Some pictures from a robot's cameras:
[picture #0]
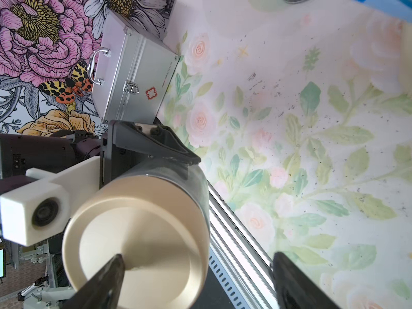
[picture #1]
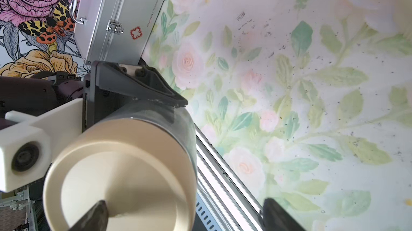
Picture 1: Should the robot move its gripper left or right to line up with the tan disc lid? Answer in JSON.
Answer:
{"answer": "left"}
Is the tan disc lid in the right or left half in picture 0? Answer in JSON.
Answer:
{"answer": "left"}
